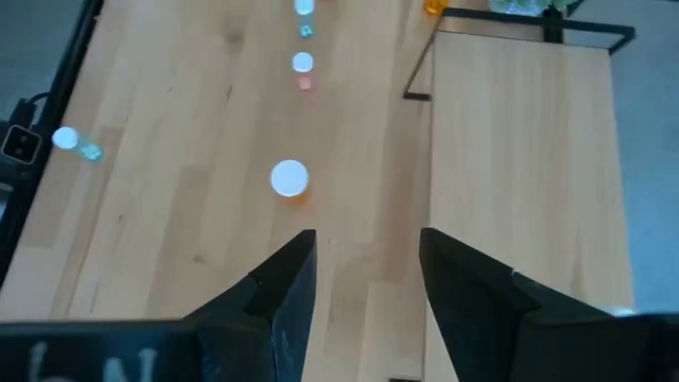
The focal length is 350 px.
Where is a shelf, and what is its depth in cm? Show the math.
Position in the image: (520, 159)
Endpoints: (431, 166), (620, 172)
Size in the image = √((620 - 431)² + (172 - 166)²) = 189 px
Physical size ≈ 19.1 cm
Distance = focal length × physical size / size in the image = 350 × 19.1 / 189 = 35.4 cm
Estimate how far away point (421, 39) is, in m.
0.549
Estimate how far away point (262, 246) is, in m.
0.465
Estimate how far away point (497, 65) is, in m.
0.371
